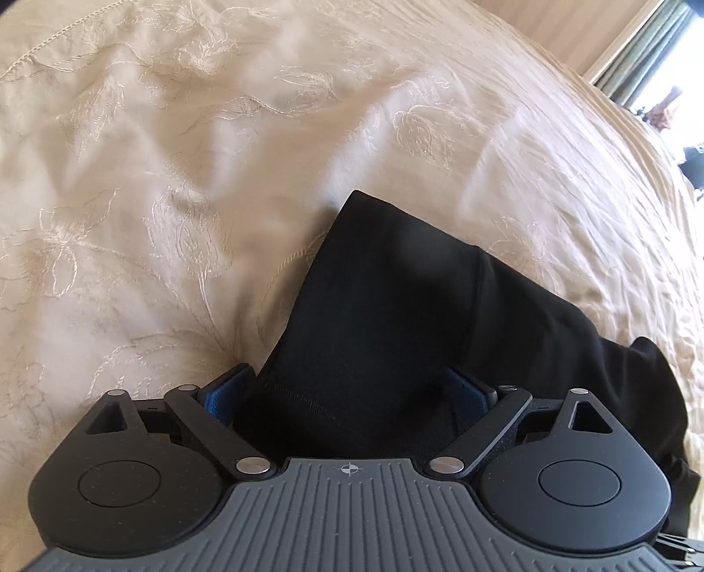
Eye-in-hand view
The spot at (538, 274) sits 23.6 centimeters from the camera.
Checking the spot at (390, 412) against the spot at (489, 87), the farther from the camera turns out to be the spot at (489, 87).
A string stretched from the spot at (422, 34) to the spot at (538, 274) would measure 45.5 centimeters.
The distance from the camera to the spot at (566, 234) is 28.4 centimeters.
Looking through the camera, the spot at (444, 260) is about 17.9 centimeters away.
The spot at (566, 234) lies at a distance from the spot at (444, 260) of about 20.9 centimeters.
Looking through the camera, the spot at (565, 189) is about 32.9 centimeters away.
